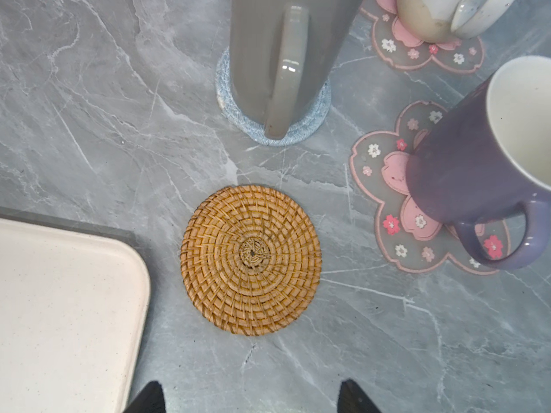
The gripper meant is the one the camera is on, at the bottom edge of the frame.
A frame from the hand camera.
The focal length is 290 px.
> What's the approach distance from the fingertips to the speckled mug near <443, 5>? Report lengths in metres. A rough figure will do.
around 0.25 m
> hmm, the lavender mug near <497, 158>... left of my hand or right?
right
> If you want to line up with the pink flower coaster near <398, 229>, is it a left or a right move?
right
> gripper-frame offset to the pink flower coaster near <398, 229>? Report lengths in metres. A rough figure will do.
right by 0.13 m, down by 0.02 m, forward by 0.15 m
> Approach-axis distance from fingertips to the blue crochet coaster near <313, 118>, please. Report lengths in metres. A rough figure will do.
around 0.21 m
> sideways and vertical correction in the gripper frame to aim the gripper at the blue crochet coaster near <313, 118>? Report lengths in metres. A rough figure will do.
right by 0.06 m, up by 0.05 m
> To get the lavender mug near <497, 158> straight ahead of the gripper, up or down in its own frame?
up
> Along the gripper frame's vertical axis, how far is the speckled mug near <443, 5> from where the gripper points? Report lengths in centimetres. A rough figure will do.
up by 14 cm
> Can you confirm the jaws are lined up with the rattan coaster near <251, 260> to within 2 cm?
no
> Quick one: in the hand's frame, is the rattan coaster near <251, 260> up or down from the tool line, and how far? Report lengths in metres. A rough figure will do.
down by 0.03 m
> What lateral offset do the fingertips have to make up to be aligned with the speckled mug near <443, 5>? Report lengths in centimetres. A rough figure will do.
right by 17 cm
